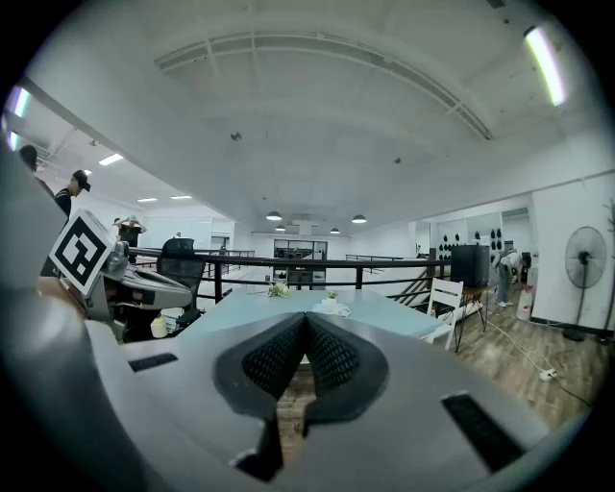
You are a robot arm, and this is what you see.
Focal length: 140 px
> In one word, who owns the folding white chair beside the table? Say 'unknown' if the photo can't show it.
Unknown
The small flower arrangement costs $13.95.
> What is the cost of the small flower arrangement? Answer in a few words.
It costs $13.95.
> What's the depth to the spot at (178, 250)?
Roughly 0.99 meters.
> Is the spot at (344, 114) farther from the camera than the spot at (332, 308), or is it the other way around?
The spot at (344, 114).
> Depth estimate for the spot at (348, 125), please.
Roughly 2.28 meters.
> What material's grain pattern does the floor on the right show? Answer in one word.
Wood
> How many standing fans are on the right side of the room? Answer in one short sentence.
There is one standing fan.
> Range to the spot at (376, 170)?
Roughly 3.59 meters.
